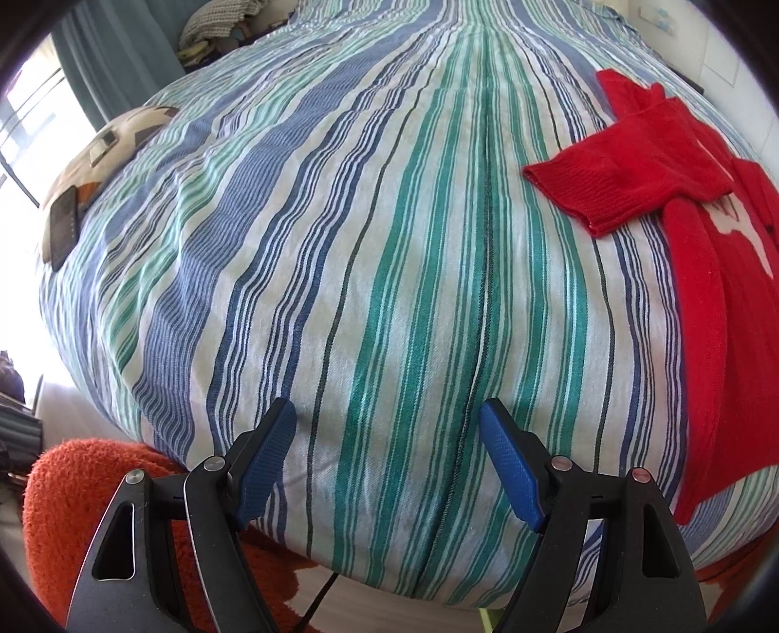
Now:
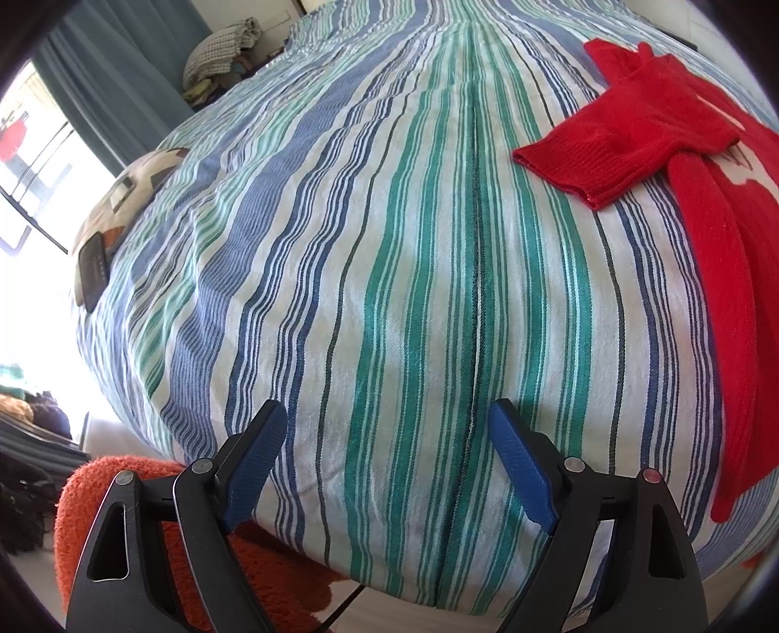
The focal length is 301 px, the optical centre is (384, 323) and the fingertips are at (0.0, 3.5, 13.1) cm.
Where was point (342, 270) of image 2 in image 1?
[349, 258]
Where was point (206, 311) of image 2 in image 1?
[189, 283]
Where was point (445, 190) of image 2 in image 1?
[457, 193]
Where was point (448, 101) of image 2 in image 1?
[461, 103]
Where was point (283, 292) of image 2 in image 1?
[280, 272]
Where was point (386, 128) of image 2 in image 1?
[398, 119]
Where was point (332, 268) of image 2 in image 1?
[338, 255]
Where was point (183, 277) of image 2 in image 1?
[163, 242]
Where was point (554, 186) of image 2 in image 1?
[558, 208]
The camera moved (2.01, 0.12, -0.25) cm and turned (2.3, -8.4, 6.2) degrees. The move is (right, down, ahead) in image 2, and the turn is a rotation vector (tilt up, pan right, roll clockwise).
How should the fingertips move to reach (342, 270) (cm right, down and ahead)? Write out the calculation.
Match in image 1: (349, 258)
Lens distortion: small
Corrected for the turn = (349, 258) rotated by (-2.3, 8.4, -6.2) degrees = (387, 273)
Shift in x = 387 - 342 = 45 px
Pixels from centre = 387 - 384 = 3 px
Depth = (focal length × move right - pixels from centre × move ahead) / shift = (301 × 2.01 - 3 × (-0.25)) / 45 = (605.01 - (-0.75)) / 45 = 605.76 / 45 = 13.5 cm
Right of the camera = (x - centre x) × depth / focal length = (342 - 384) × 13.5 / 301 = -1.9 cm
Down from the camera = (y - centre y) × depth / focal length = (270 - 323) × 13.5 / 301 = -2.4 cm
From the fingertips = (right, down, depth) - fingertips = (-1.9, -2.4, 13.5) - (0.0, 3.5, 13.1) = (-1.9, -5.9, 0.4) cm
Between the fingers? no
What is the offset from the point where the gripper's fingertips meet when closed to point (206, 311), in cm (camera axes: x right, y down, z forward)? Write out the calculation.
Match in image 1: (189, 283)
Lens distortion: too large to triangulate
Estimated depth ≈ 16.9 cm
Right of the camera ≈ -11.5 cm
Down from the camera ≈ -0.7 cm
From the fingertips = (right, down, depth) - fingertips = (-11.5, -0.7, 16.9) - (0.0, 3.5, 13.1) = (-11.5, -4.2, 3.8) cm
Between the fingers? no
